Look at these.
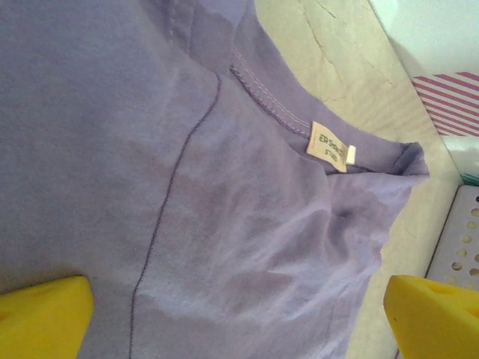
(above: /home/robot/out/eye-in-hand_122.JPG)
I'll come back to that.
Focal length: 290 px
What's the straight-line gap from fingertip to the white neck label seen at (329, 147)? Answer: 0.097 m
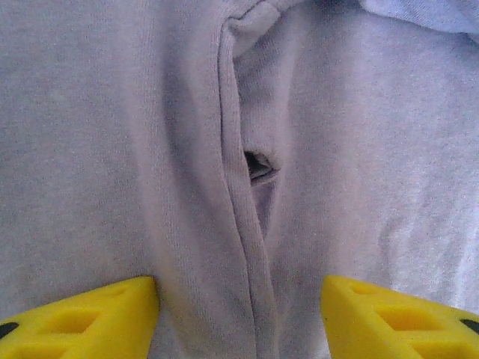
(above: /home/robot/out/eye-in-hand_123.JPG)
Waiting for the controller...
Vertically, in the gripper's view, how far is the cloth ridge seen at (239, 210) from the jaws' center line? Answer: up 0.022 m
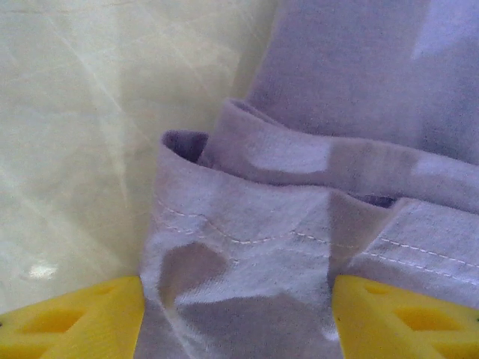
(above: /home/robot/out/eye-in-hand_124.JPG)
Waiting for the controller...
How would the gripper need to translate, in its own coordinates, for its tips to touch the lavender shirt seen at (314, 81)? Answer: right 0.021 m; up 0.061 m; forward 0.017 m
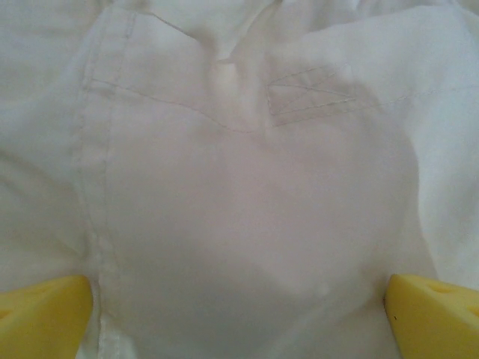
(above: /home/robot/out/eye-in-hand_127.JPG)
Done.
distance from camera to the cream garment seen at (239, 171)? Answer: 0.102 m
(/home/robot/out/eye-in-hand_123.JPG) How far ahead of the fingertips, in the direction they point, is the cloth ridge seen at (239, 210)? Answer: 0.012 m
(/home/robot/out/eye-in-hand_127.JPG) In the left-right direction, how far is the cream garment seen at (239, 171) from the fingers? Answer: right 0.001 m
